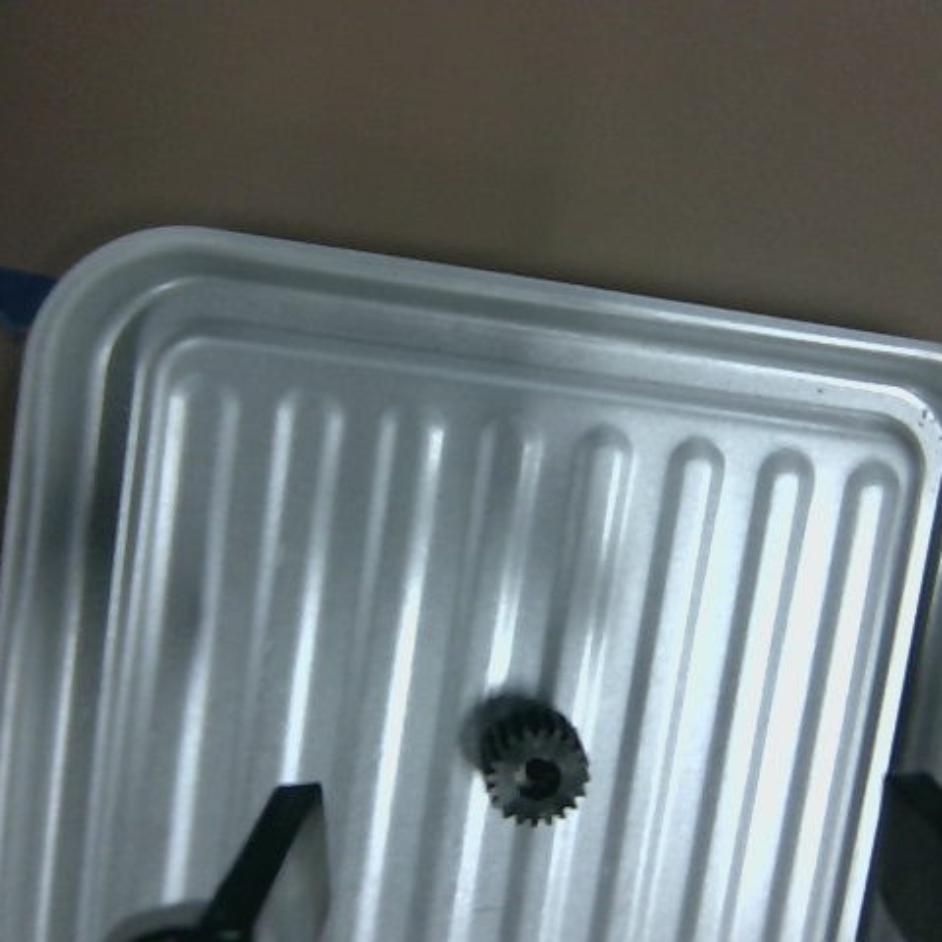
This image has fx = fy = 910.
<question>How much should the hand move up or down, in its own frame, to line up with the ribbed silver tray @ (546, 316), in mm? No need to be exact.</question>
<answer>Up: 85 mm.</answer>
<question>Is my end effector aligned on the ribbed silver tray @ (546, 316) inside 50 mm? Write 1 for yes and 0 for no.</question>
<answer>0</answer>
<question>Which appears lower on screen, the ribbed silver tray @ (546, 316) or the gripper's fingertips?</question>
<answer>The gripper's fingertips.</answer>
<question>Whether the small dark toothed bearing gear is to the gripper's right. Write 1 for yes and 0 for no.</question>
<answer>0</answer>
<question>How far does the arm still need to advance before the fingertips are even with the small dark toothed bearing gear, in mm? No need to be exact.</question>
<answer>24 mm.</answer>
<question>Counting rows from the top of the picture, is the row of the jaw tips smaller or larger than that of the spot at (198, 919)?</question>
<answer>Smaller.</answer>
